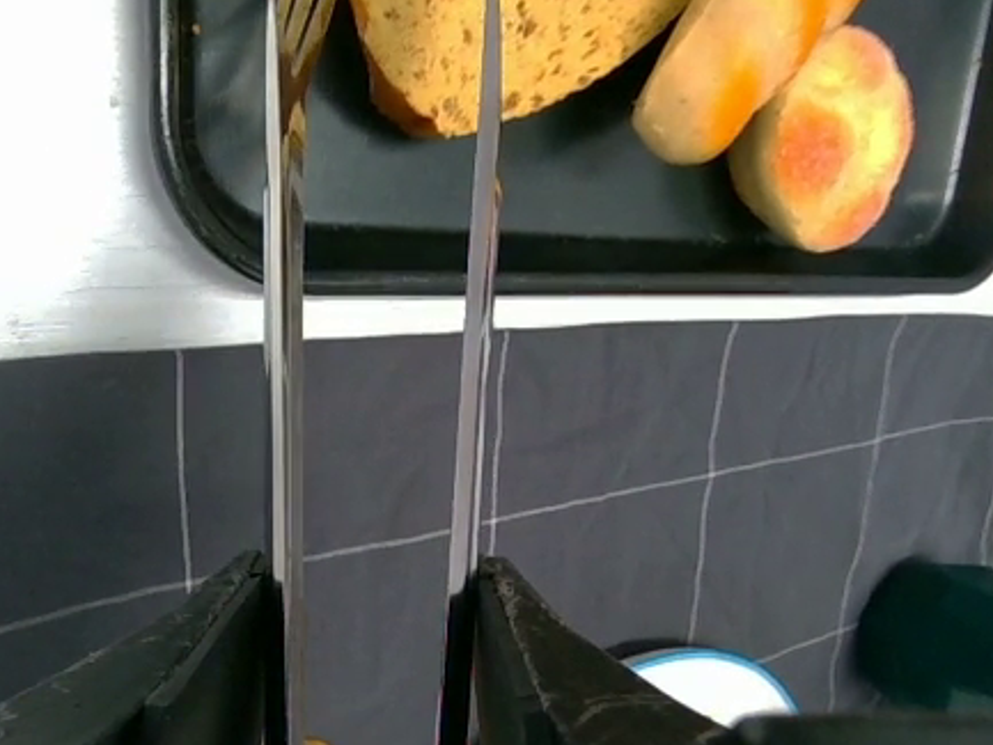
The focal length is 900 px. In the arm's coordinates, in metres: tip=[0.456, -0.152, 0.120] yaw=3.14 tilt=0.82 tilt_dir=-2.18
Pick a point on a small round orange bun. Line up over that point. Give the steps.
Small round orange bun: at (817, 166)
Going straight down, the gripper lands at: (185, 460)
Offset right in the picture: about 0.190 m
Offset up in the picture: about 0.078 m
Picture right, in the arm's axes = (cos(yaw), sin(yaw)) = (cos(3.14), sin(3.14)) = (-1.000, 0.002)
Picture up, in the arm's axes = (-sin(yaw), cos(yaw)) = (-0.002, -1.000)
Move = offset right * picture right + offset up * picture up = 0.190 * (-1.000, 0.002) + 0.078 * (-0.002, -1.000) = (-0.190, -0.078) m
Goal = tip + move = (0.456, -0.152) + (-0.190, -0.078) = (0.266, -0.230) m
Distance to move = sqrt((-0.190)^2 + (-0.078)^2) = 0.205 m
Lined up before moving (within 0.02 m)? 0.205 >= 0.02, so no
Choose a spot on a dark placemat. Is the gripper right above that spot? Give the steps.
Dark placemat: at (700, 482)
Going straight down, the gripper lands at: (185, 460)
Offset right in the picture: about 0.190 m
Offset up in the picture: about -0.030 m
Picture right, in the arm's axes = (cos(yaw), sin(yaw)) = (cos(3.14), sin(3.14)) = (-1.000, 0.002)
Picture up, in the arm's axes = (-sin(yaw), cos(yaw)) = (-0.002, -1.000)
Move = offset right * picture right + offset up * picture up = 0.190 * (-1.000, 0.002) + (-0.030) * (-0.002, -1.000) = (-0.190, 0.030) m
Goal = tip + move = (0.456, -0.152) + (-0.190, 0.030) = (0.266, -0.122) m
Distance to move = sqrt((-0.190)^2 + 0.030^2) = 0.192 m
Lined up (within 0.02 m)? 0.192 >= 0.02, so no
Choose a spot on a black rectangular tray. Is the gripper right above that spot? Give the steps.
Black rectangular tray: at (968, 1)
Going straight down, the gripper lands at: (185, 460)
Offset right in the picture: about 0.304 m
Offset up in the picture: about 0.145 m
Picture right, in the arm's axes = (cos(yaw), sin(yaw)) = (cos(3.14), sin(3.14)) = (-1.000, 0.002)
Picture up, in the arm's axes = (-sin(yaw), cos(yaw)) = (-0.002, -1.000)
Move = offset right * picture right + offset up * picture up = 0.304 * (-1.000, 0.002) + 0.145 * (-0.002, -1.000) = (-0.304, -0.144) m
Goal = tip + move = (0.456, -0.152) + (-0.304, -0.144) = (0.152, -0.296) m
Distance to move = sqrt((-0.304)^2 + (-0.144)^2) = 0.336 m
Lined up (within 0.02 m)? 0.336 >= 0.02, so no
